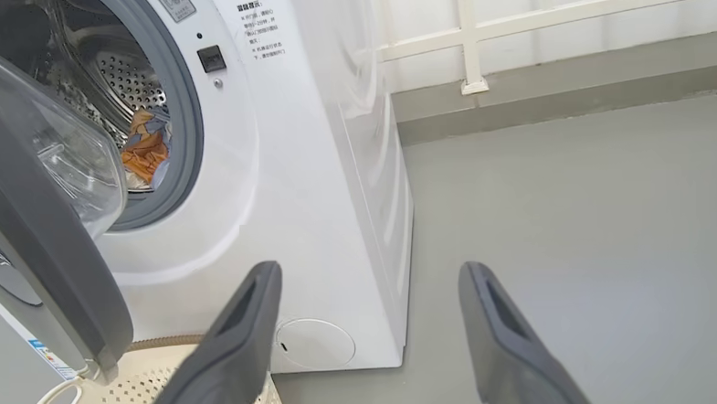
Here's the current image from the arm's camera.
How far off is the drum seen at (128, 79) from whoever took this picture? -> Approx. 739 mm
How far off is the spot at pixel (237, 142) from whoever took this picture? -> Approx. 456 mm
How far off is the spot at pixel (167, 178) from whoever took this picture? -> Approx. 495 mm
